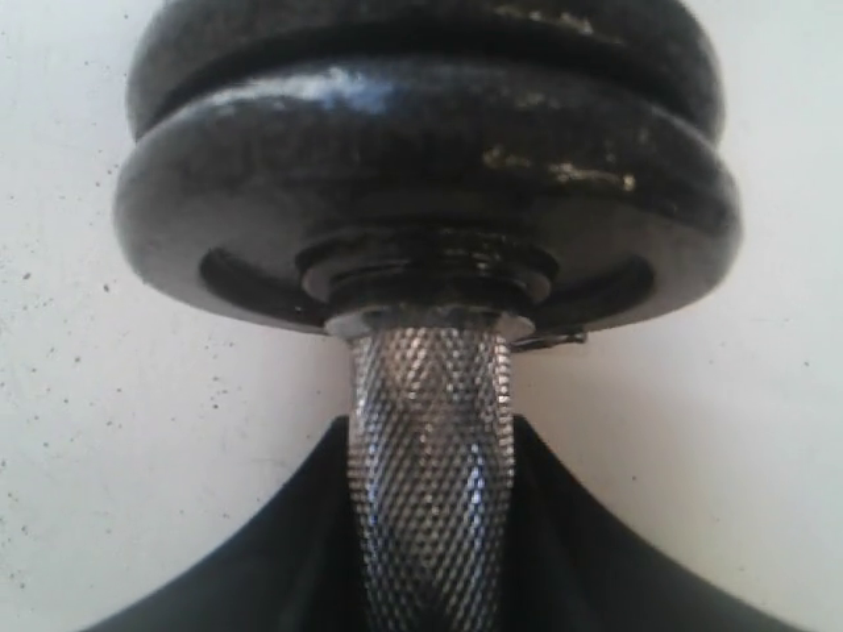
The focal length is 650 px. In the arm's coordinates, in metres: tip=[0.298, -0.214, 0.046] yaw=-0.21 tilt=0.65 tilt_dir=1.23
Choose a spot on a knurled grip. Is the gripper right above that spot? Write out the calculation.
Knurled grip: pixel (431, 460)
Going straight down, the gripper lands at: (428, 459)
Error right in the picture: about -0.004 m
Error up in the picture: about -0.001 m
Picture right, in the arm's axes = (cos(yaw), sin(yaw)) = (cos(-0.21), sin(-0.21)) = (0.978, -0.208)
Picture up, in the arm's axes = (-sin(yaw), cos(yaw)) = (0.208, 0.978)
Move = error right * picture right + error up * picture up = -0.004 * (0.978, -0.208) + (-0.001) * (0.208, 0.978) = (-0.004, 0.000) m
New position = tip + move = (0.298, -0.214) + (-0.004, 0.000) = (0.294, -0.214) m
Distance to move = sqrt((-0.004)^2 + 0.000^2) = 0.004 m
Lined up (within 0.02 m)? 0.004 < 0.02, so yes
